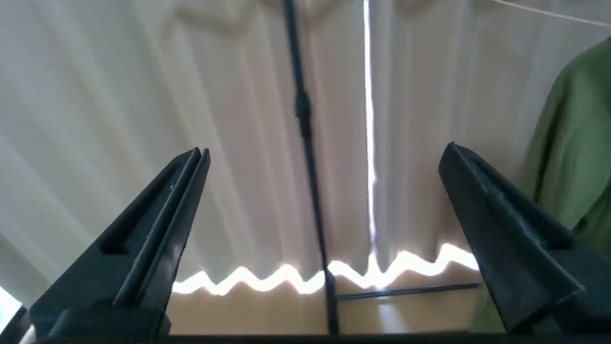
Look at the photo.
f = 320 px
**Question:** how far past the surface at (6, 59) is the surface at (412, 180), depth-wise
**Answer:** Something like 25.4 centimeters.

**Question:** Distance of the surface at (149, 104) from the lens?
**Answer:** It's roughly 80.3 centimeters from the lens.

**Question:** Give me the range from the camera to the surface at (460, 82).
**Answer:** About 78.4 centimeters from the camera.

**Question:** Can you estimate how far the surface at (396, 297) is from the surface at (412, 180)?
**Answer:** About 45.3 centimeters.

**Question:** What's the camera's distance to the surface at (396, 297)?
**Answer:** Close to 113.7 centimeters.

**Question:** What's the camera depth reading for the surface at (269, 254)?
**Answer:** 117.3 centimeters.

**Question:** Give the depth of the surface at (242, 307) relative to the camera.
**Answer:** About 119.7 centimeters from the camera.

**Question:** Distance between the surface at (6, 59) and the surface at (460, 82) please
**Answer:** About 105.8 centimeters.

